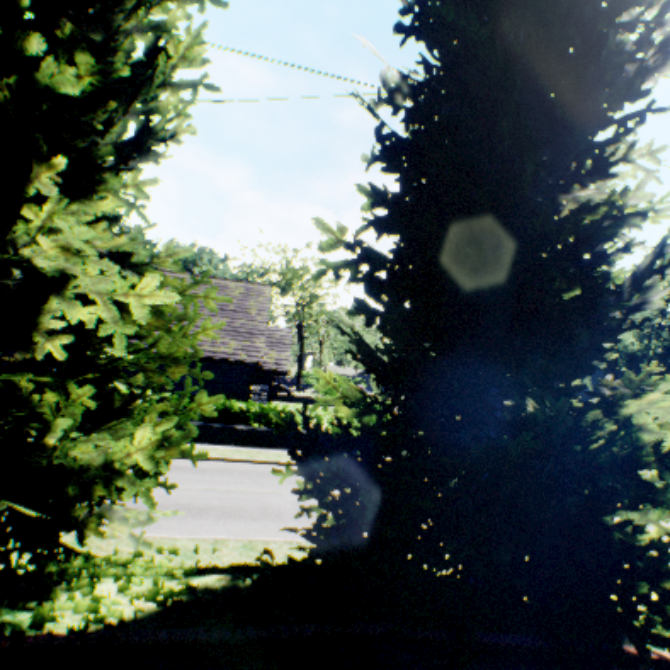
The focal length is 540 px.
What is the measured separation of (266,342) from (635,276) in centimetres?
2314

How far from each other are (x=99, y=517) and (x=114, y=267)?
2.03m

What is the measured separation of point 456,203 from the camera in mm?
5432

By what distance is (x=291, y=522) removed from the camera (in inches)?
475

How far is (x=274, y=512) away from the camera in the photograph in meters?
12.8

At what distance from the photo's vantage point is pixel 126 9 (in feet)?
19.2

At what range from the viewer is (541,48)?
5.17m

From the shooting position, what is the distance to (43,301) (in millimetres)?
5214

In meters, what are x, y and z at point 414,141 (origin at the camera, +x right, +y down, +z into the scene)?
(1.01, -2.35, 6.74)

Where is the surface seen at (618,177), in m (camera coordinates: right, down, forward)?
(3.22, -1.78, 5.84)

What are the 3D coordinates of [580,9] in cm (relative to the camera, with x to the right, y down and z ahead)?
(237, -310, 506)

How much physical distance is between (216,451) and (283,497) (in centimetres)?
661

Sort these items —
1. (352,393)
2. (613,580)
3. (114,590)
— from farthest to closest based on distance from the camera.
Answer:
(352,393)
(114,590)
(613,580)

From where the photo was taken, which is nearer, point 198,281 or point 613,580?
point 613,580

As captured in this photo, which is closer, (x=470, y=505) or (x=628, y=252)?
(x=470, y=505)

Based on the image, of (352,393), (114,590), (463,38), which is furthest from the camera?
(352,393)

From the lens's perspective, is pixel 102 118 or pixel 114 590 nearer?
pixel 114 590

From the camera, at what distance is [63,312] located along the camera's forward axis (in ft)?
17.5

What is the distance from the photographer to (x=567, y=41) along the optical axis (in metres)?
5.14

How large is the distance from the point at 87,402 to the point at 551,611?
14.2 ft

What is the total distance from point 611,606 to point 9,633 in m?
4.40

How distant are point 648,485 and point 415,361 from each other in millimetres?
2435

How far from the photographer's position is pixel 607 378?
576cm
